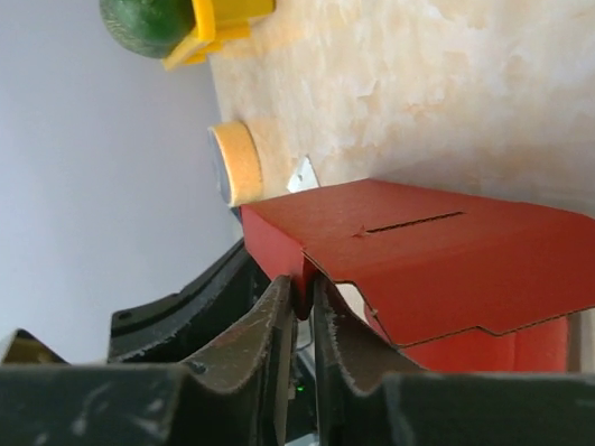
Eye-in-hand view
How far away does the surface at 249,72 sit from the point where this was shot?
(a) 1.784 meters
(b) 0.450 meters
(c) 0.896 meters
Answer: (b) 0.450 meters
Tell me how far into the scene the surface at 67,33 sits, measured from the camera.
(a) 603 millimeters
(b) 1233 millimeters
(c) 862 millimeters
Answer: (a) 603 millimeters
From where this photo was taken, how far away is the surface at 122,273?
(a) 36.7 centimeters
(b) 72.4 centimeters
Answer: (b) 72.4 centimeters
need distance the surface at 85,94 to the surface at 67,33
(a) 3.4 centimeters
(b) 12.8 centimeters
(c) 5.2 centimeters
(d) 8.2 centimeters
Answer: (d) 8.2 centimeters
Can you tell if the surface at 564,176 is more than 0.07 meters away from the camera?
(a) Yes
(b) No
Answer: (a) Yes
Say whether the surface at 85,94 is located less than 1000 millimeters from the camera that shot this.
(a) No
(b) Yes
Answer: (b) Yes
